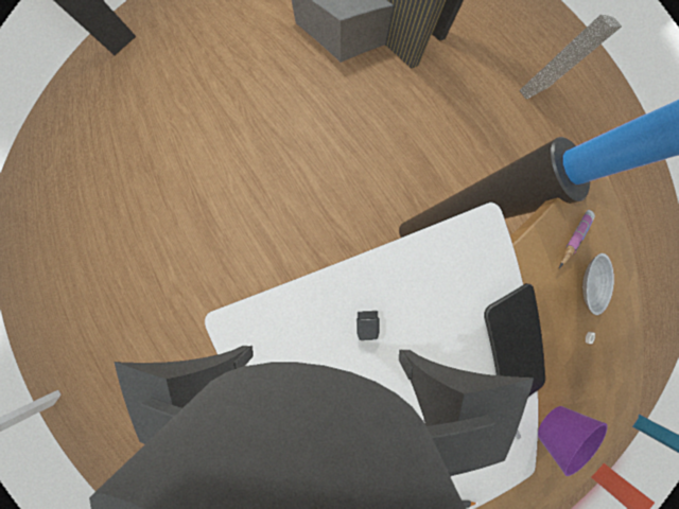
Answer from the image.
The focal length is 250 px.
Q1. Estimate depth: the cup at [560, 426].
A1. approx. 194 millimeters

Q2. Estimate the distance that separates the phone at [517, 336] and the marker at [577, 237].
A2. approx. 156 millimeters

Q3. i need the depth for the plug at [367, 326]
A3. approx. 224 millimeters

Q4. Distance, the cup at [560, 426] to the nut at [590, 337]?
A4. approx. 135 millimeters

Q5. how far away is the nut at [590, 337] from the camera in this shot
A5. approx. 226 millimeters

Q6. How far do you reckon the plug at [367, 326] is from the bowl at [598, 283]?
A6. approx. 357 millimeters

